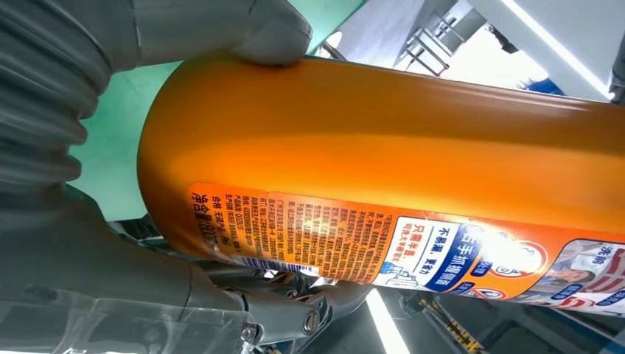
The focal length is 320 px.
- Please report the distance between the lens and the point at (591, 96).
1) 1.3 feet
2) 8.4 feet
3) 4.5 feet
4) 2.4 feet
- 3
